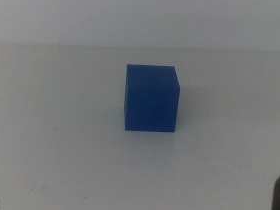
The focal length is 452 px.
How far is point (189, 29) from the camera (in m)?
0.644
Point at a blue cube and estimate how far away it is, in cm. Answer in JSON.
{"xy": [152, 97], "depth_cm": 44.0}
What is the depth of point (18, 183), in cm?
38.7
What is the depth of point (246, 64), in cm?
62.3
